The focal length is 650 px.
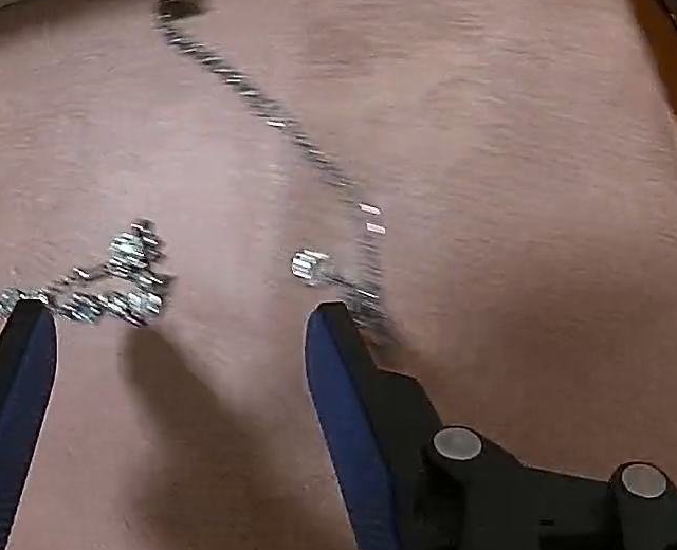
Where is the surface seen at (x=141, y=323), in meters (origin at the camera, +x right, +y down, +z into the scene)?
(-0.045, 0.012, 0.148)

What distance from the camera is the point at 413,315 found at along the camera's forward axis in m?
0.145

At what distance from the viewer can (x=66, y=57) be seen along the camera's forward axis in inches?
5.90

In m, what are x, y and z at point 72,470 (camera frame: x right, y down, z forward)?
(-0.063, 0.051, 0.149)

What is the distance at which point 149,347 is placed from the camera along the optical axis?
0.148 metres

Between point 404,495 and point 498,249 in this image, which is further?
point 498,249

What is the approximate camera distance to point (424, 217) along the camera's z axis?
145mm

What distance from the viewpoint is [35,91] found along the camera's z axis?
150 mm

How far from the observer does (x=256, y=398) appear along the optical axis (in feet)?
0.480

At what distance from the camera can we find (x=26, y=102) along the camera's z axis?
0.493 ft

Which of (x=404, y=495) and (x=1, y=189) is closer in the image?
(x=404, y=495)

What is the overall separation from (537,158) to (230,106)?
7.3cm

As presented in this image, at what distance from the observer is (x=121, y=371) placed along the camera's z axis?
148 mm

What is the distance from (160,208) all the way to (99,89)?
1.38 inches

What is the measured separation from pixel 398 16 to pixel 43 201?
98mm

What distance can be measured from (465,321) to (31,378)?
9.1cm

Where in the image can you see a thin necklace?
[269,109]
